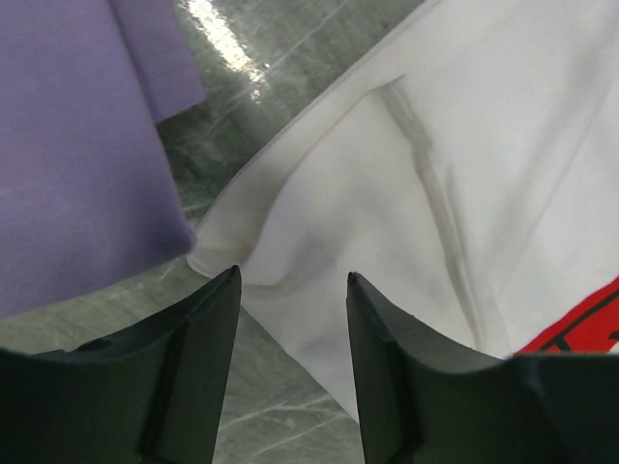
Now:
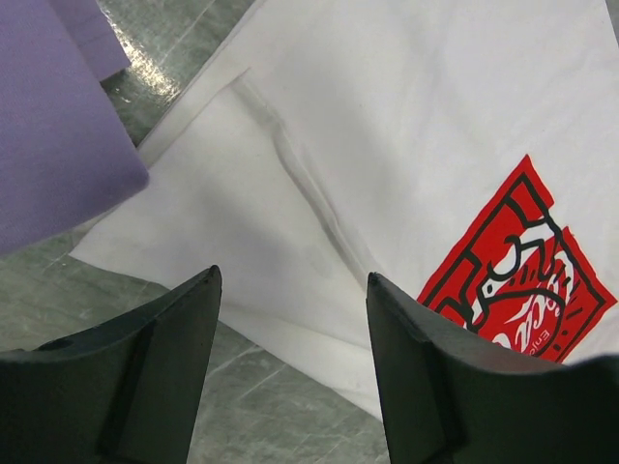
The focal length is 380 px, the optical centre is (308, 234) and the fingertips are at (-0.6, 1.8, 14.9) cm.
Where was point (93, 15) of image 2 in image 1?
[173, 45]
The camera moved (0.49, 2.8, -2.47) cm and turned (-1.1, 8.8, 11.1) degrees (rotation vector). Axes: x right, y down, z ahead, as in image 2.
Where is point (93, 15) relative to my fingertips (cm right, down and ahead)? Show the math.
Match in image 1: (173, 45)
Lens distortion: small
Corrected for the turn = (173, 45) rotated by (1.1, -8.8, -11.1) degrees = (63, 59)
Parallax in y = 59 − 15 = 44 px
Pixels from centre = 59 − 234 = -175 px
Depth = (focal length × move down − pixels from centre × move ahead) / parallax = (380 × 2.8 − (-175) × (-2.47)) / 44 = (1064 − 432.25) / 44 = 631.75 / 44 = 14.4 cm
Right of the camera ≈ -8.3 cm
Down from the camera ≈ -8.5 cm
From the fingertips = (right, down, depth) − fingertips = (-8.3, -8.5, 14.4) − (-0.6, 1.8, 14.9) = (-7.7, -10.3, -0.5) cm
Between the fingers? no
